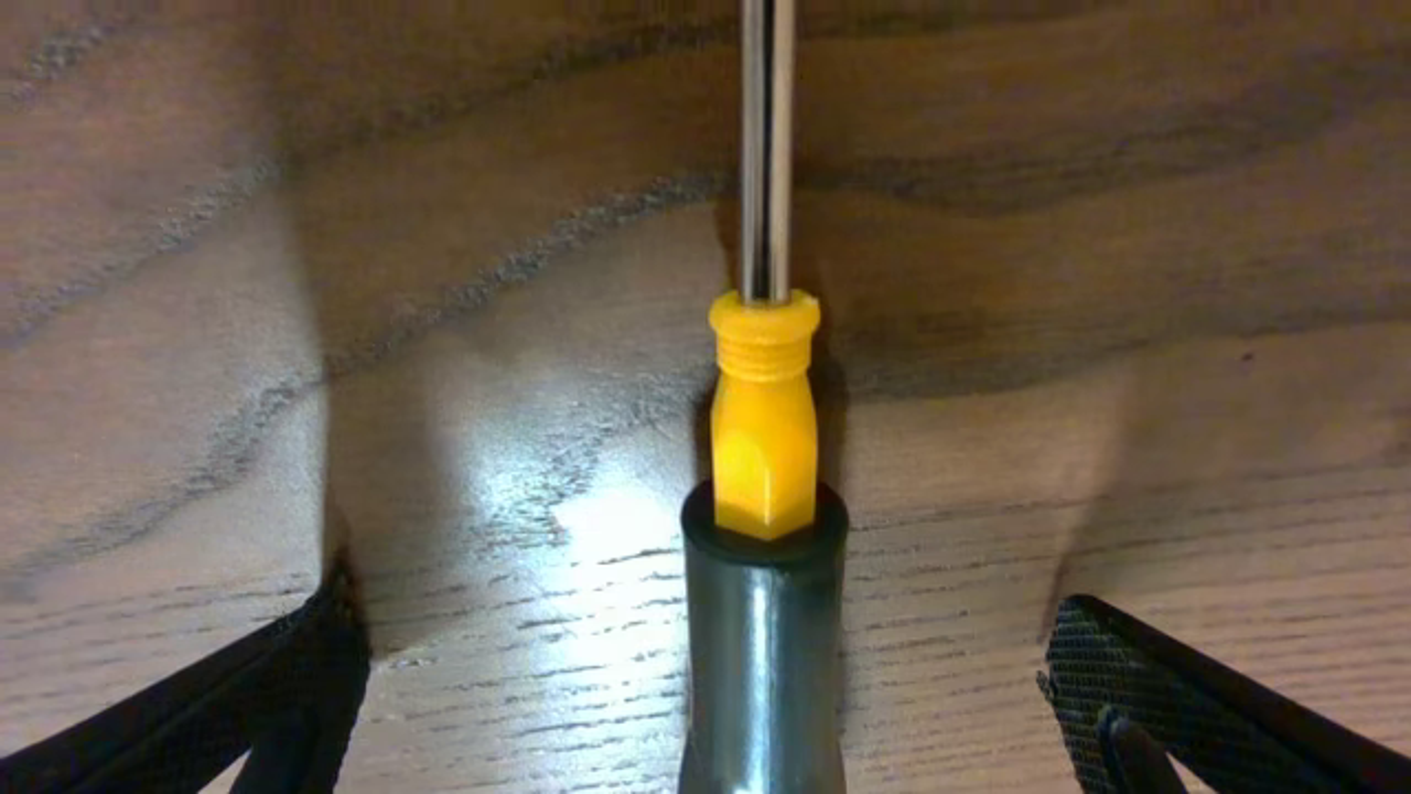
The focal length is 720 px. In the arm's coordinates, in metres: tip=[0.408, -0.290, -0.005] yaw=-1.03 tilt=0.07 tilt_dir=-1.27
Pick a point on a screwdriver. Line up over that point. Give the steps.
Screwdriver: pixel (759, 442)
Spot straight below the gripper: (697, 656)
Gap right in the picture ≈ 0.005 m
Gap up in the picture ≈ 0.039 m
Picture right, in the arm's axes = (cos(yaw), sin(yaw)) = (cos(-1.03), sin(-1.03)) = (0.515, -0.857)
Picture up, in the arm's axes = (-sin(yaw), cos(yaw)) = (0.857, 0.515)
Move = gap right × picture right + gap up × picture up = 0.005 × (0.515, -0.857) + 0.039 × (0.857, 0.515) = (0.036, 0.016) m
Target = tip + move = (0.408, -0.290) + (0.036, 0.016) = (0.444, -0.274) m
Length of the move = √(0.036² + 0.016²) = 0.039 m
Lined up already (within 0.02 m)? 0.039 ≥ 0.02, so no
